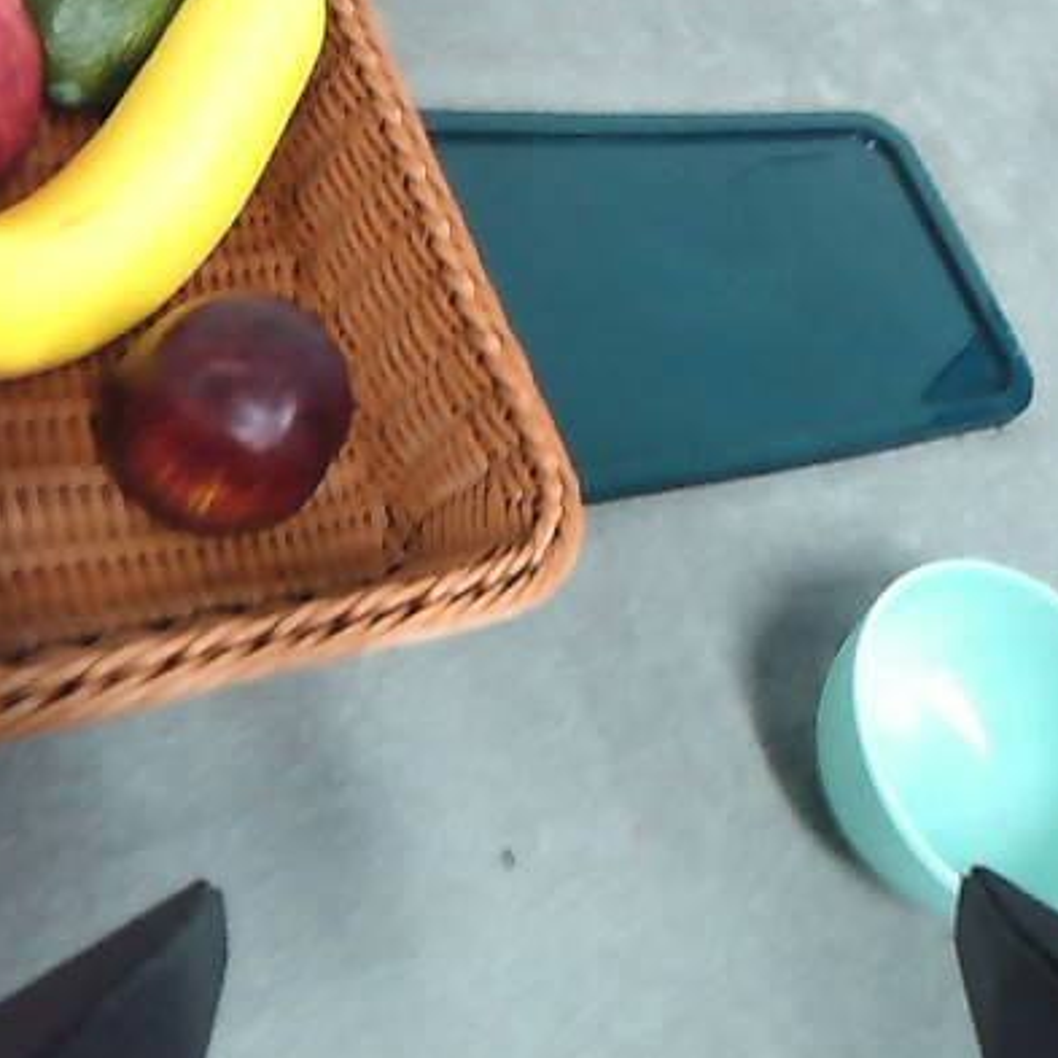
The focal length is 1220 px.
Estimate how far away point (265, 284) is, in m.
0.392
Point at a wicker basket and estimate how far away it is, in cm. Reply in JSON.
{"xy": [456, 547], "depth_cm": 35.1}
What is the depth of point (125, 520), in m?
0.341
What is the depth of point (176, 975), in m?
0.109
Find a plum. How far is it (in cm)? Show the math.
Position in the image: (227, 407)
Edges: (142, 504), (321, 325)
Apparent span = √((321 - 142)² + (504 - 325)²) = 253 px
Real span ≈ 6.6 cm
Distance = focal length × real span / apparent span = 1220 × 6.6 / 253 = 31.8 cm
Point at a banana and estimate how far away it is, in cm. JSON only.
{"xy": [92, 195], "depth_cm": 32.9}
